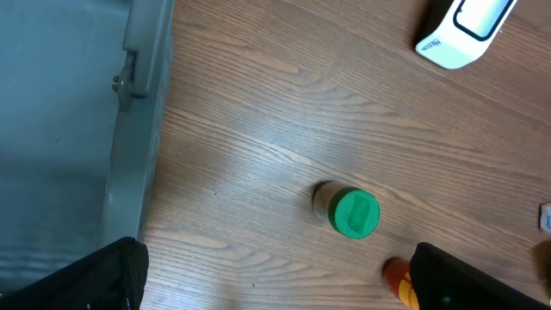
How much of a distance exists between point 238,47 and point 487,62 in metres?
0.446

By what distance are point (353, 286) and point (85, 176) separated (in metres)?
0.434

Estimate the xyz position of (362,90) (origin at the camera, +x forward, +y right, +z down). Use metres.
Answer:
(0.450, 0.138, -0.105)

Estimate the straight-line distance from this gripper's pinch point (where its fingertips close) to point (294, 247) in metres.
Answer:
0.361

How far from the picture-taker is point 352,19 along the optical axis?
0.441 meters

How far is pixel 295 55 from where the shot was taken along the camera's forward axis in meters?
0.424

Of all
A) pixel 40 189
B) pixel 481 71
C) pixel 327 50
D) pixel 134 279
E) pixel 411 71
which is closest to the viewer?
pixel 134 279

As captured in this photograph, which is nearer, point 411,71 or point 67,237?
point 67,237

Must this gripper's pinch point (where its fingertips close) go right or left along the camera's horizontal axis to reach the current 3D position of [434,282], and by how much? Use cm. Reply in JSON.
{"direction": "right", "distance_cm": 4.8}

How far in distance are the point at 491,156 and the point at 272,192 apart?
16.33 inches

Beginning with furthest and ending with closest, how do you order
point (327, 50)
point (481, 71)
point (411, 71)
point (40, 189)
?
point (481, 71), point (411, 71), point (327, 50), point (40, 189)

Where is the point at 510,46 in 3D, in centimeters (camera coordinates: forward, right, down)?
(50.8, 43.0, -20.2)

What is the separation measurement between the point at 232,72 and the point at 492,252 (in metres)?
0.574

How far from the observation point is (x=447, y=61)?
0.455 m

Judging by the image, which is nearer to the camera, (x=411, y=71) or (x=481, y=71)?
(x=411, y=71)

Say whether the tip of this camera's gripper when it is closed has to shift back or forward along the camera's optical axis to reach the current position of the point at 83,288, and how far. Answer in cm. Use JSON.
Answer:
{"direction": "back", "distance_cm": 2.7}

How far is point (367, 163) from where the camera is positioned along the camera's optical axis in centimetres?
45.8

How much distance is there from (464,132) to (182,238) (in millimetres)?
506

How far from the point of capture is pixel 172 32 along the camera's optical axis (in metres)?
0.378

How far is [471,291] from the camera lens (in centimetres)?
6.8

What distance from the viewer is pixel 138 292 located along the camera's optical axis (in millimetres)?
94

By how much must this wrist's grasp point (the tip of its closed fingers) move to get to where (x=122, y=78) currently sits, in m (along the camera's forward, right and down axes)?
(0.025, -0.066, -0.067)

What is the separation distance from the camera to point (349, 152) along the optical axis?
45.0 cm

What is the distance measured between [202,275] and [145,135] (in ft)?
1.110

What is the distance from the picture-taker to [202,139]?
15.75 inches

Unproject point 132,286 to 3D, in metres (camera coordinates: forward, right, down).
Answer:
(0.090, -0.047, 0.042)

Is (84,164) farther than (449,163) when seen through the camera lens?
No
